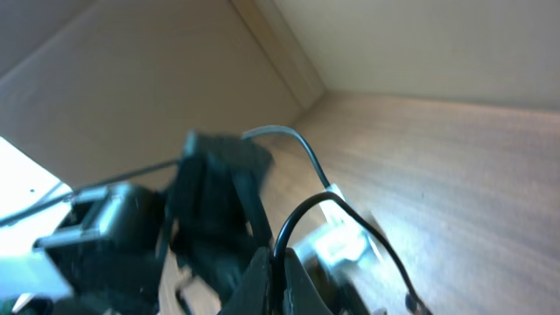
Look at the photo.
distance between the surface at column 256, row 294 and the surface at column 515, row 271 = 410 millimetres
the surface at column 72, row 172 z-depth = 768 millimetres
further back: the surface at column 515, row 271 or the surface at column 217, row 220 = the surface at column 515, row 271
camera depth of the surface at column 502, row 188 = 410 millimetres
